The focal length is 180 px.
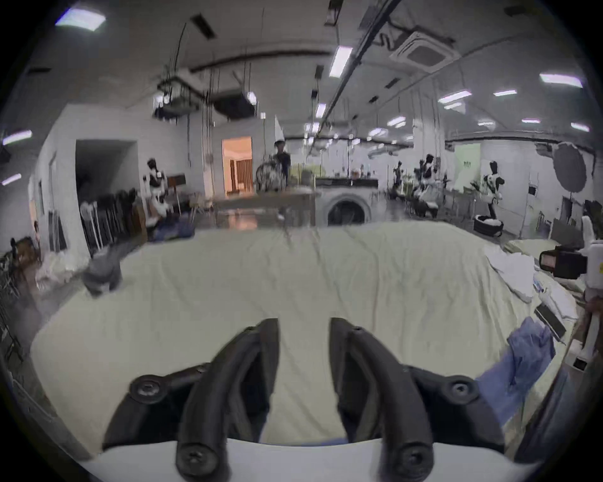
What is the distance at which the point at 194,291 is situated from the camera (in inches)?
17.05

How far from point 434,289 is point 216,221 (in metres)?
1.636

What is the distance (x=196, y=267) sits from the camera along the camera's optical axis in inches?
22.13

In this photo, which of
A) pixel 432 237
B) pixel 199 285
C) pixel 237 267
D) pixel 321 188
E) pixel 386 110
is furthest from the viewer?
pixel 386 110

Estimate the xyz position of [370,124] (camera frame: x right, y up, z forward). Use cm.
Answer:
(302.6, 512.1, 648.1)

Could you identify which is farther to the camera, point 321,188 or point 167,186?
point 167,186

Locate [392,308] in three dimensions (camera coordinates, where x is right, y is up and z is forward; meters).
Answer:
(0.218, -0.161, 0.377)

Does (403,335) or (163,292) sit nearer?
(403,335)

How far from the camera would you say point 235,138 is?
5.510 meters

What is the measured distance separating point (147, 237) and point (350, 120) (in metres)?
8.278

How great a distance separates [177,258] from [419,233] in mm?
1172

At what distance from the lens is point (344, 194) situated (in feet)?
4.881

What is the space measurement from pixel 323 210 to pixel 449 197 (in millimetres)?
5611

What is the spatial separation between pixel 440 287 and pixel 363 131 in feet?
27.088

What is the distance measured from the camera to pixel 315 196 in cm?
147.9

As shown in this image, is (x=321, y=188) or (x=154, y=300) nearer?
(x=154, y=300)

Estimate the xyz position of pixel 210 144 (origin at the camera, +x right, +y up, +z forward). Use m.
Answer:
(-3.236, 3.470, 5.333)

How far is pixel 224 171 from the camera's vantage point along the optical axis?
596.1cm

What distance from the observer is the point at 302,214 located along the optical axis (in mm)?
1574

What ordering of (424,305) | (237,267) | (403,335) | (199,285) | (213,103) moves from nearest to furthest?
(403,335), (424,305), (199,285), (237,267), (213,103)

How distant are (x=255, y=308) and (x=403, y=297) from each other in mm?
372

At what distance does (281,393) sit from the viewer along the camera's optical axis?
21.1cm

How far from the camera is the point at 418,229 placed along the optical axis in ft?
2.991
